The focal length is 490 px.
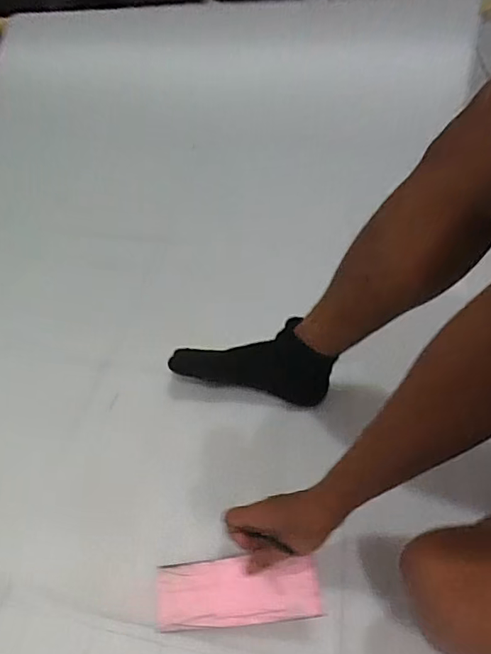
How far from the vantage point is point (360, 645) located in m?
0.496

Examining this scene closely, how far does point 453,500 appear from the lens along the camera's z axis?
64.4cm

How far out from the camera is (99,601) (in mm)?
510

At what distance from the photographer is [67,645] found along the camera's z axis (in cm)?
46.5

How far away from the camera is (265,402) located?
751 mm

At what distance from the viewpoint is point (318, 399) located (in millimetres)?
749

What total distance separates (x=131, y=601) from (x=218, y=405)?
32.0 centimetres

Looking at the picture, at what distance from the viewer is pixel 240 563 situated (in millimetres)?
526

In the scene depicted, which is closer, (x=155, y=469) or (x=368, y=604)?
(x=368, y=604)

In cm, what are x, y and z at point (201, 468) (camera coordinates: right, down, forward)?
(-6.4, 20.6, 66.9)

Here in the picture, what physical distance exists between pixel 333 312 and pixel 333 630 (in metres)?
0.367

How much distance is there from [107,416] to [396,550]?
44.1 cm

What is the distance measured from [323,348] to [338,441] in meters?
0.129

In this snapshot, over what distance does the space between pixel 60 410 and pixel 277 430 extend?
352 millimetres

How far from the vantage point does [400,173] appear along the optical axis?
6.429 feet

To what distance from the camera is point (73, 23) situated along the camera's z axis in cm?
150.3

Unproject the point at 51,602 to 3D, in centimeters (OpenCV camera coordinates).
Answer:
(-23.1, 33.2, 50.4)

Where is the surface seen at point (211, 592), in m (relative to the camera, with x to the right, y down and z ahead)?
(-0.037, 0.307, 0.510)

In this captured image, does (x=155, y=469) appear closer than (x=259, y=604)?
No
